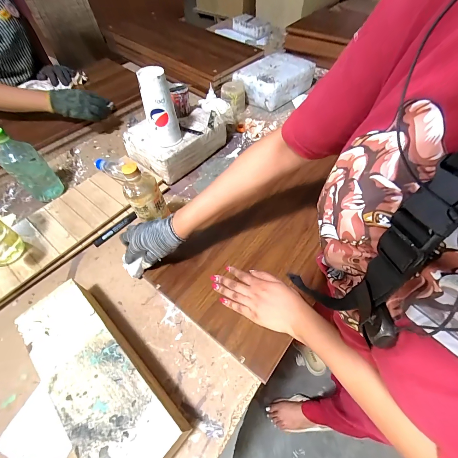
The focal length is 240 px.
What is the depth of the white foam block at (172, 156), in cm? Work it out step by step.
Edge pixels: (139, 164), (209, 113)
Real span ≈ 27.4 cm
Span in pixels = √((209 − 139)² + (164 − 113)²) = 87 px
Depth = focal length × real span ÷ span in pixels = 240 × 27.4 ÷ 87 = 75.6 cm
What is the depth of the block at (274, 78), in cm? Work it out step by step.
Edge pixels: (247, 102), (315, 63)
Real span ≈ 31.3 cm
Span in pixels = √((315 − 247)² + (102 − 63)²) = 78 px
Depth = focal length × real span ÷ span in pixels = 240 × 31.3 ÷ 78 = 96.3 cm
